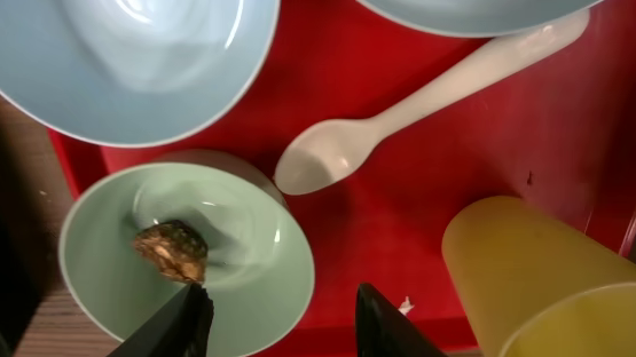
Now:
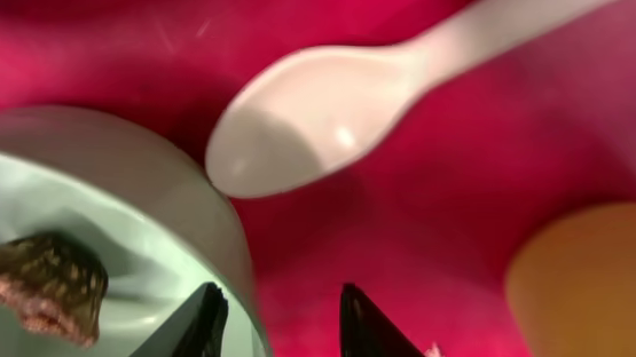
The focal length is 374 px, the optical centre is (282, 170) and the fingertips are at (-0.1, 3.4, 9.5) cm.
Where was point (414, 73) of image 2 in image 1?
[378, 130]
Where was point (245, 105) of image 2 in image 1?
[295, 148]
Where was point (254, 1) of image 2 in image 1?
[298, 98]
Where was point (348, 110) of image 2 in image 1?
[345, 149]
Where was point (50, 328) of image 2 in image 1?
[177, 275]
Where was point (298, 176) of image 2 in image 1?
[321, 183]
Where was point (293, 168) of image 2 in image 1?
[318, 179]
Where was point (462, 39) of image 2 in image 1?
[402, 113]
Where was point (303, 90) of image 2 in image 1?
[323, 140]
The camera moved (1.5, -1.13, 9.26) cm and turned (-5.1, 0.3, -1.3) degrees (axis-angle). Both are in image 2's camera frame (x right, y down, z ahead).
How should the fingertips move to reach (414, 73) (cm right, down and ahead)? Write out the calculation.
In image 1: (378, 130)
Lens distortion: small
Without the rotation = (378, 130) rotated by (5.1, -0.3, 1.3) degrees = (378, 98)
Parallax in x = 378 - 414 = -36 px
Pixels from centre = 378 - 282 = 96 px
Depth = (focal length · move right - pixels from centre · move ahead) / parallax = (374 · 1.5 - 96 · 9.26) / (-36) = (561 - 888.96) / (-36) = -327.96 / (-36) = 9.1 cm
Right of the camera = (x - centre x) · depth / focal length = (414 - 282) · 9.1 / 374 = 3.2 cm
Down from the camera = (y - centre y) · depth / focal length = (73 - 170) · 9.1 / 374 = -2.4 cm
Offset = (right, down, depth) - fingertips = (3.2, -2.4, 9.1) - (-0.1, 3.4, 9.5) = (3.3, -5.8, -0.4) cm
Between the fingers? no
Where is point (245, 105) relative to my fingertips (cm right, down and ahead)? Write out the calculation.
In image 1: (295, 148)
Lens distortion: small
Without the rotation = (295, 148) rotated by (5.1, -0.3, 1.3) degrees = (294, 115)
Parallax in x = 294 - 245 = 49 px
Pixels from centre = 294 - 282 = 12 px
Depth = (focal length · move right - pixels from centre · move ahead) / parallax = (374 · 1.5 - 12 · 9.26) / 49 = (561 - 111.12) / 49 = 449.88 / 49 = 9.2 cm
Right of the camera = (x - centre x) · depth / focal length = (245 - 282) · 9.2 / 374 = -0.9 cm
Down from the camera = (y - centre y) · depth / focal length = (105 - 170) · 9.2 / 374 = -1.6 cm
Offset = (right, down, depth) - fingertips = (-0.9, -1.6, 9.2) - (-0.1, 3.4, 9.5) = (-0.8, -5.0, -0.3) cm
Between the fingers? no
